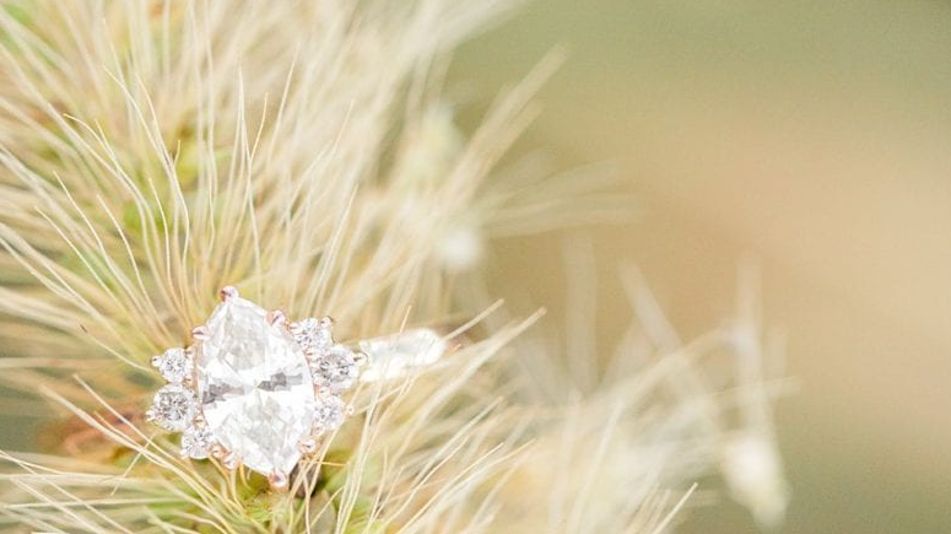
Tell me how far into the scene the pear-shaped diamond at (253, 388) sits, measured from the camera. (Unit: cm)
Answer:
It's 11.4 cm away.
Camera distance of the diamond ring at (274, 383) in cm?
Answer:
I'd estimate 11.4 cm.
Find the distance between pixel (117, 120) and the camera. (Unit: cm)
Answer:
Pixel (117, 120) sits about 12.6 cm away.
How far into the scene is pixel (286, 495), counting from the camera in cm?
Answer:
Close to 11.7 cm.
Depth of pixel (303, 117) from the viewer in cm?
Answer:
About 12.8 cm from the camera.
